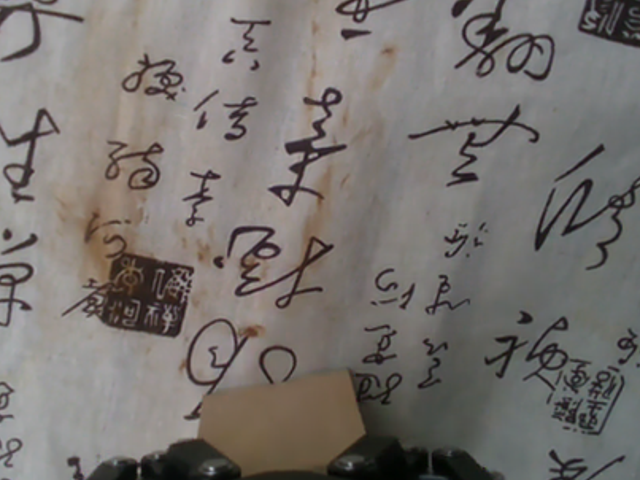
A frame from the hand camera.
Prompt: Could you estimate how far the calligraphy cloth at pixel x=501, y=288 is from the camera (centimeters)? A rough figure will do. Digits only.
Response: 28

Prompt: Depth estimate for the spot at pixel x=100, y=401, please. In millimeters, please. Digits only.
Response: 278

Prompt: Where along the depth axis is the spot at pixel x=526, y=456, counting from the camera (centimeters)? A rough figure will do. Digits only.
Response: 30

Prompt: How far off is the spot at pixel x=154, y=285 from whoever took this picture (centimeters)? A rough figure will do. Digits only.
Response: 27

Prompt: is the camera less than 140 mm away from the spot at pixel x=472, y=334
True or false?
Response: False.

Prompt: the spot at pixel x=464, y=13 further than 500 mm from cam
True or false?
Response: False.

